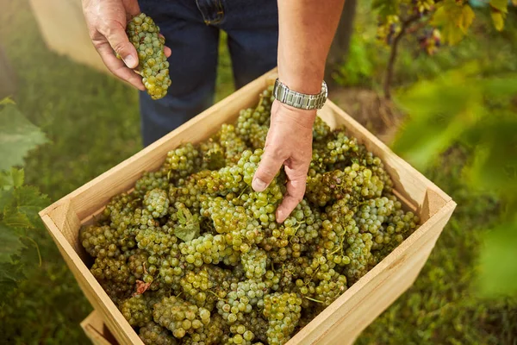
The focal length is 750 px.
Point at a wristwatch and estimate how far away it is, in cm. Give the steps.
Pixel: (300, 97)
Endpoints: (273, 92), (326, 100)
Apparent size = √((326 − 273)² + (100 − 92)²) = 54 px
Actual size ≈ 7.0 cm
Depth = focal length × actual size ÷ apparent size = 750 × 7.0 ÷ 54 = 97.2 cm
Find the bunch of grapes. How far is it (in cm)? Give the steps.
Pixel: (150, 55)
Endpoints: (140, 14), (161, 97)
Apparent size = √((161 − 140)² + (97 − 14)²) = 86 px
Actual size ≈ 12.0 cm
Depth = focal length × actual size ÷ apparent size = 750 × 12.0 ÷ 86 = 104.7 cm
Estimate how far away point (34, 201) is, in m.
1.148
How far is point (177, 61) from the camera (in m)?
1.269
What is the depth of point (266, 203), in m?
0.997
